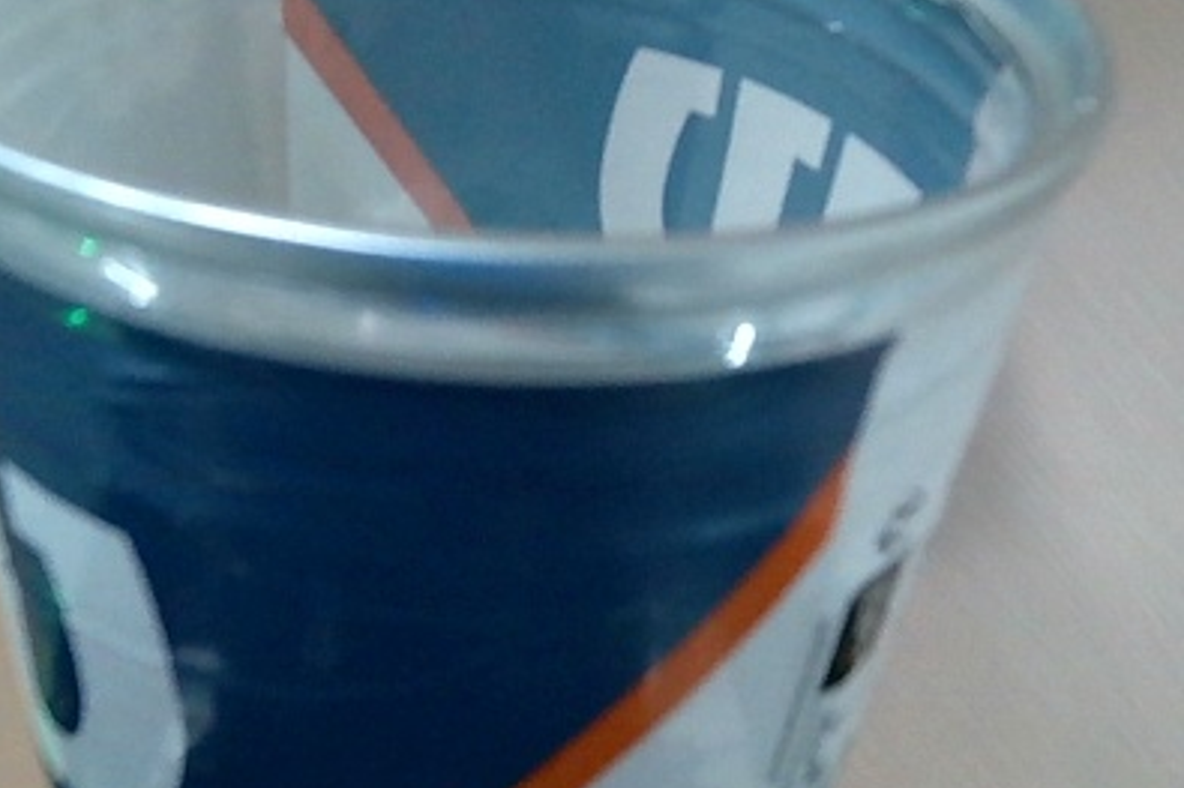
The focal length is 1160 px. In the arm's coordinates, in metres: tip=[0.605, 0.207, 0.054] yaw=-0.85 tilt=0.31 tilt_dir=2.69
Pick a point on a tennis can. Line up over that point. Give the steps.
Tennis can: pixel (460, 483)
Where the gripper would land: (546, 564)
Error right in the picture ≈ 0.026 m, after correcting for the viewing angle (in raw pixels, the point is left of the landing spot)
Error up in the picture ≈ 0.066 m
Picture right, in the arm's axes = (cos(yaw), sin(yaw)) = (cos(-0.85), sin(-0.85)) = (0.660, -0.751)
Picture up, in the arm's axes = (-sin(yaw), cos(yaw)) = (0.751, 0.660)
Move = error right × picture right + error up × picture up = 0.026 × (0.660, -0.751) + 0.066 × (0.751, 0.660) = (0.067, 0.024) m
Target = tip + move = (0.605, 0.207) + (0.067, 0.024) = (0.672, 0.231) m
Distance to move = √(0.067² + 0.024²) = 0.071 m
Lined up already (within 0.02 m)? 0.071 ≥ 0.02, so no
